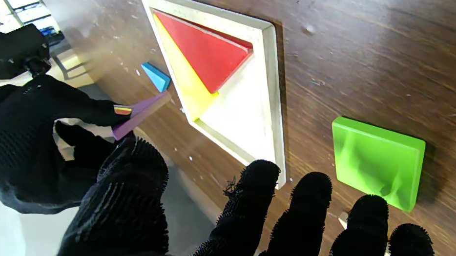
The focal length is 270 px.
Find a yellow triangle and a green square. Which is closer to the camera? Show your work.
Yellow triangle: pixel (195, 97), depth ≈ 30.3 cm
Green square: pixel (380, 154), depth ≈ 14.5 cm
Comparison: 14.5 < 30.3
Answer: green square
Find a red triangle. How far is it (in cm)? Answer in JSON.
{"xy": [215, 51], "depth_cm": 20.5}
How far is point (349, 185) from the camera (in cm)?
18.1
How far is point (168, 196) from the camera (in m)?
0.622
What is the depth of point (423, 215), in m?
0.157
